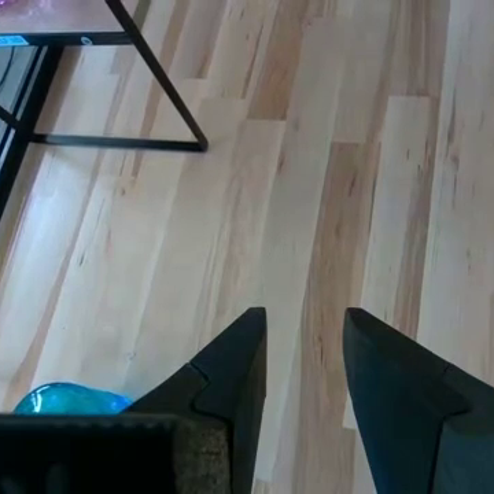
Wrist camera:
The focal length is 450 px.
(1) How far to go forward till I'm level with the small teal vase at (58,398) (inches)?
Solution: Close to 5.6 inches.
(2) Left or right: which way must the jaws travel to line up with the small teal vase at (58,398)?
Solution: For the small teal vase at (58,398), it's left.
